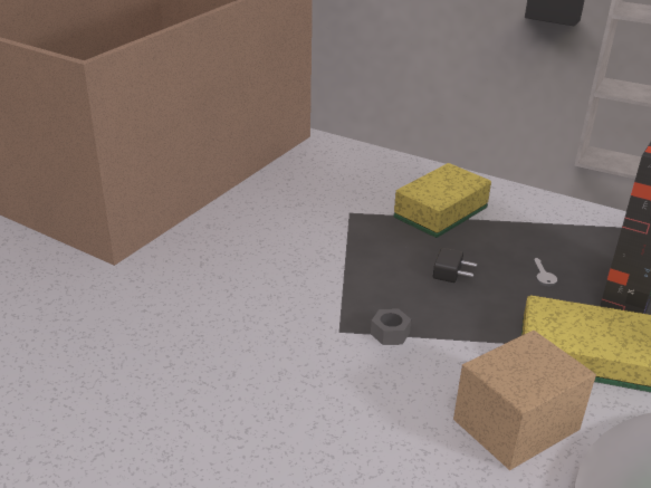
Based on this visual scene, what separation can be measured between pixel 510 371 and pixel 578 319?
0.458 ft

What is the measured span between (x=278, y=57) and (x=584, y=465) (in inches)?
23.51

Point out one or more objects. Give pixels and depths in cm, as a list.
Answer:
- sponge [441, 199]: 88.0 cm
- charger [450, 265]: 80.1 cm

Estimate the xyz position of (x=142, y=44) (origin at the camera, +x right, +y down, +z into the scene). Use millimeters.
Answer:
(-177, -194, 758)

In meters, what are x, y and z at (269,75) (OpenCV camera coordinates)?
(-0.068, -0.206, 0.962)

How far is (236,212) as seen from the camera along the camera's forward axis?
3.014 ft

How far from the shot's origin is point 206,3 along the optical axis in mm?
1077

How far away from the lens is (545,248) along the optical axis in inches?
34.22

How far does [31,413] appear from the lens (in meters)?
0.640

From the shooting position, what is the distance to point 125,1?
1.062 m

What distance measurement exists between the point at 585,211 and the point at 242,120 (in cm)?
41.8

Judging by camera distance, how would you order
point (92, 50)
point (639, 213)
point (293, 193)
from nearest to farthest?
point (639, 213), point (293, 193), point (92, 50)

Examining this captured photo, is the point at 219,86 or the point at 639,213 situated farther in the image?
the point at 219,86

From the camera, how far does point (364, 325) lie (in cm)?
74.9

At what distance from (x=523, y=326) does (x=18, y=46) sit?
544 millimetres

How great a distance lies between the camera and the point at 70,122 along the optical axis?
0.750 m

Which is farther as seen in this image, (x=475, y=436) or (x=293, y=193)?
(x=293, y=193)

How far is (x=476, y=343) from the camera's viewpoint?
732 millimetres
